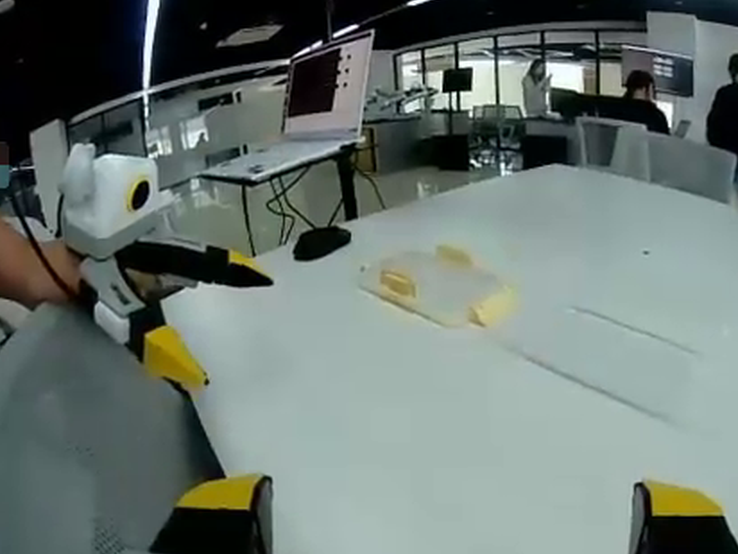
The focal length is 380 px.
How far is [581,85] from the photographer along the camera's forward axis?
4.387 m

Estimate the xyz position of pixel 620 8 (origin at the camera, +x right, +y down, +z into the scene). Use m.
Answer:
(3.176, -3.877, 3.365)

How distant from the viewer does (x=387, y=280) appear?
43.3cm

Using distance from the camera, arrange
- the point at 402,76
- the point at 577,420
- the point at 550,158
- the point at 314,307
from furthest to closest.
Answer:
1. the point at 402,76
2. the point at 550,158
3. the point at 314,307
4. the point at 577,420

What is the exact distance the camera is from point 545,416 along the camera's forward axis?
0.245m

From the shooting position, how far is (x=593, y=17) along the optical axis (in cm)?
377.7

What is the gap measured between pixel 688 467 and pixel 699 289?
0.986ft

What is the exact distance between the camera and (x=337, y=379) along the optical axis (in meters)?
0.328

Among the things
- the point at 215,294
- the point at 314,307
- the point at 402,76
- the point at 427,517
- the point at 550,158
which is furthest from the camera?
the point at 402,76

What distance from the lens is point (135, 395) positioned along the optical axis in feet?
1.075

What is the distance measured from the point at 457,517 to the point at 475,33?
6.230 metres

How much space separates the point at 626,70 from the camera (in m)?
2.039

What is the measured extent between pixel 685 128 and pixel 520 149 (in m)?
2.174

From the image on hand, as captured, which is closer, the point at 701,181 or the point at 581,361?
the point at 581,361

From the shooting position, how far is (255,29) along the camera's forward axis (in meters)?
4.093

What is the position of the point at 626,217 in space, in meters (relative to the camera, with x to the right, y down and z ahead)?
(0.488, -0.124, 0.601)

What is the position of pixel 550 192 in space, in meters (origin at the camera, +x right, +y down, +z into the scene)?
(0.407, -0.200, 0.778)

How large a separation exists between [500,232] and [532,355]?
1.055 ft

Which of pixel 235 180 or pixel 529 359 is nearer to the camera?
pixel 529 359

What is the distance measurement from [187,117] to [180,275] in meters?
5.790

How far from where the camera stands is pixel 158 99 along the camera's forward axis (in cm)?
459.8

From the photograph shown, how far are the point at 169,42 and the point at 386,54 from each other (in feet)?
11.160

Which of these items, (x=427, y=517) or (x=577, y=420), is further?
(x=577, y=420)
